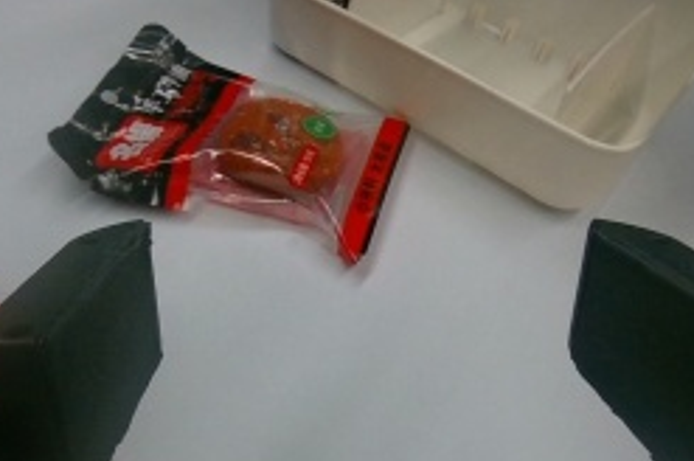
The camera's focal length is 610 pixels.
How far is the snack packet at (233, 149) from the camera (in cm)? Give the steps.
Physical size ≈ 15.5 cm
Opposite edges: (91, 94), (382, 208)
Size in pixels = √((382 - 91)² + (208 - 94)²) = 313 px
Depth = focal length × physical size / size in pixels = 610 × 15.5 / 313 = 30.2 cm
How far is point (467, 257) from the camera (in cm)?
29.2
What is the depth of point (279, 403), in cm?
23.4
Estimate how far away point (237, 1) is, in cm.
39.8
